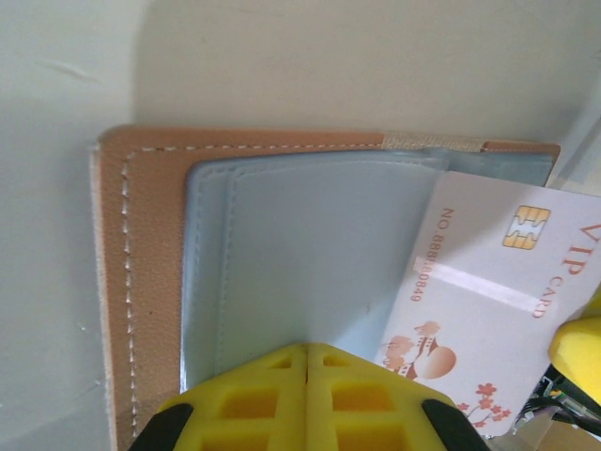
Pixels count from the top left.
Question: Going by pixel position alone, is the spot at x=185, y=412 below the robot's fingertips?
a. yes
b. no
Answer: a

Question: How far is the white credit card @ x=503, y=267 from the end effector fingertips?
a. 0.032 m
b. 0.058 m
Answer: b

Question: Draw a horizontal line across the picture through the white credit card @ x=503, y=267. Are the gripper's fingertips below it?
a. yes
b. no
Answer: a

